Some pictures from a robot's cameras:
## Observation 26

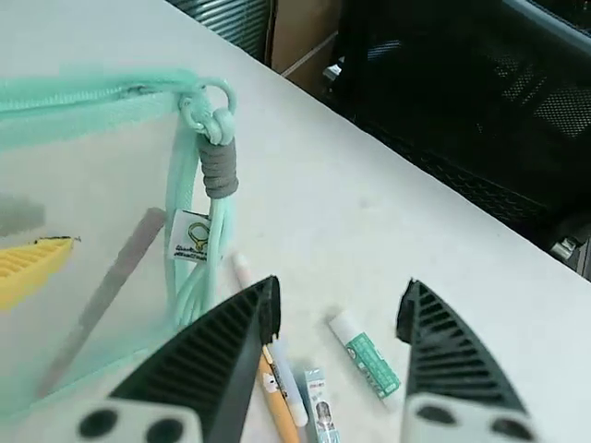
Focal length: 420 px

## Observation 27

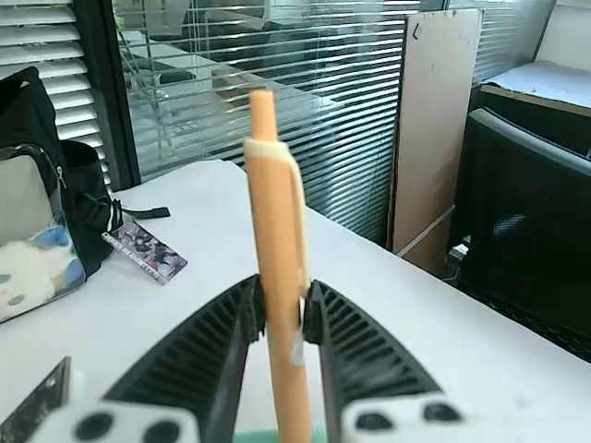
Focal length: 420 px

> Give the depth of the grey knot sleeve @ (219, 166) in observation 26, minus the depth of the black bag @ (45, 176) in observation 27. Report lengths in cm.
-23.5 centimetres.
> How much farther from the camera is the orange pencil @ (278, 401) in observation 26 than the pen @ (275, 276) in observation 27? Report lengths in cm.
16.4 centimetres.
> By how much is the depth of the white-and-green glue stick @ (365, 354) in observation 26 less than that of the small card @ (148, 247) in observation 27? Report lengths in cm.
20.9 centimetres.
